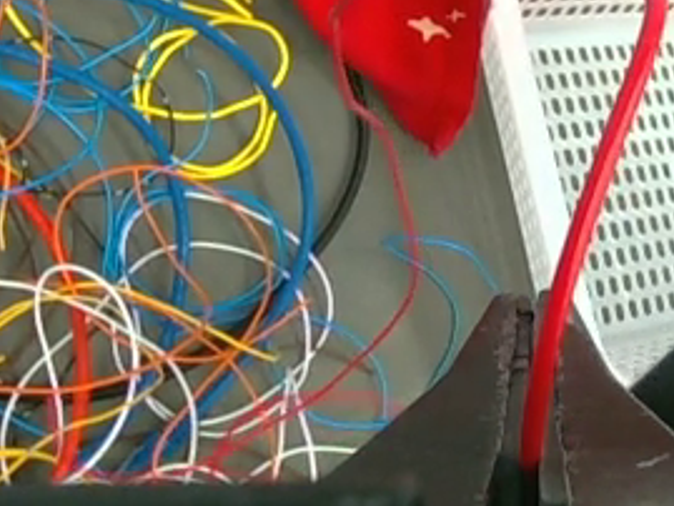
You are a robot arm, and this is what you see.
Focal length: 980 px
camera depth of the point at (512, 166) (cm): 53.0
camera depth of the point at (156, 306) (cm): 47.3
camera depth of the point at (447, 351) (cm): 52.4
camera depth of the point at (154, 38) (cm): 50.5
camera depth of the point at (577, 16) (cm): 57.4
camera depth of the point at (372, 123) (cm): 53.3
